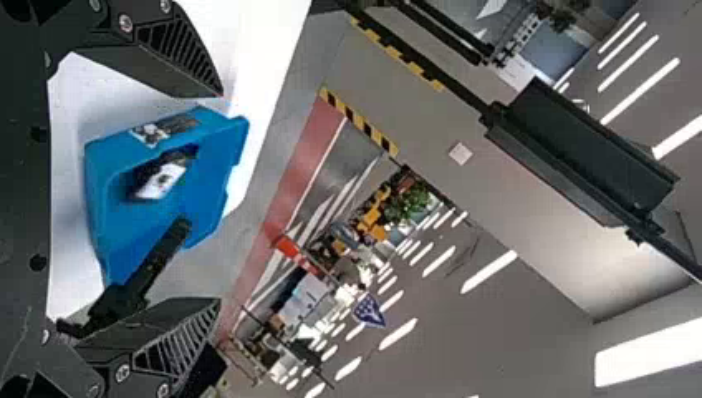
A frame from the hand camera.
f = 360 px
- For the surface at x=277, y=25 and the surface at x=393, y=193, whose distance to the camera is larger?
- the surface at x=393, y=193
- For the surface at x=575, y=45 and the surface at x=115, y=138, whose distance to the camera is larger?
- the surface at x=575, y=45
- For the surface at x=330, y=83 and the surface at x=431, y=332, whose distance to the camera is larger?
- the surface at x=431, y=332
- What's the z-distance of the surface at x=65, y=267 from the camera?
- 0.55 meters
